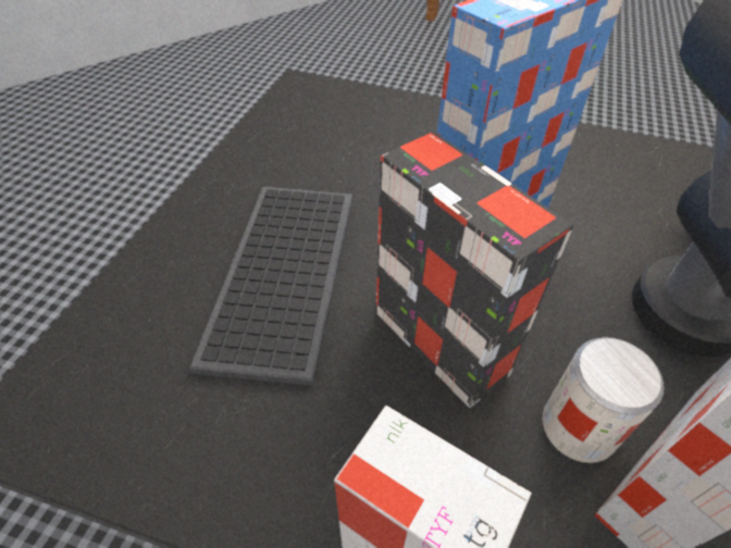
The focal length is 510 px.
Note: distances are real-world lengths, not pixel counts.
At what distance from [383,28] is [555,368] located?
2.449m

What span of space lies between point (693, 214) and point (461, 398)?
0.306 metres

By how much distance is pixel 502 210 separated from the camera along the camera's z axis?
38.5 cm

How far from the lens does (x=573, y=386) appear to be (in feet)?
1.399

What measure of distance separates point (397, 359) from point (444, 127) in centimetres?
25.4

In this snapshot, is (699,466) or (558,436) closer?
(699,466)

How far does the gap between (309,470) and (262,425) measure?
0.067 metres

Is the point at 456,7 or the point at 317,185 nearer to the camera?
the point at 456,7

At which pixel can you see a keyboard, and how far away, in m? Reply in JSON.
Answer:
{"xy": [277, 289], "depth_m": 0.599}

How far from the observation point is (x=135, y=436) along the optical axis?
0.499 meters

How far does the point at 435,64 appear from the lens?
7.655ft

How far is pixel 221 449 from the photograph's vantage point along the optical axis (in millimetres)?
489

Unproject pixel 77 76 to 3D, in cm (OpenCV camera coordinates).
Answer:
(-123.2, -84.8, 222.1)

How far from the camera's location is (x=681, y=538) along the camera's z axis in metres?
0.369

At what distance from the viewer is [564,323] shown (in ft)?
1.927

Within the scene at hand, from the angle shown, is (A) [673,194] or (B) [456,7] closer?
(B) [456,7]

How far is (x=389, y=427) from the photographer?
33.1 cm

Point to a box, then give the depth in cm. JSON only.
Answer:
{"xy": [521, 83], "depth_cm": 48.2}

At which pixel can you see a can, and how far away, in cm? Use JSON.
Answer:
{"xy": [602, 399], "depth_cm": 40.3}

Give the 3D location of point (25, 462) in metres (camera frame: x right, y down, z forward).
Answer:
(-0.315, 0.176, 0.483)
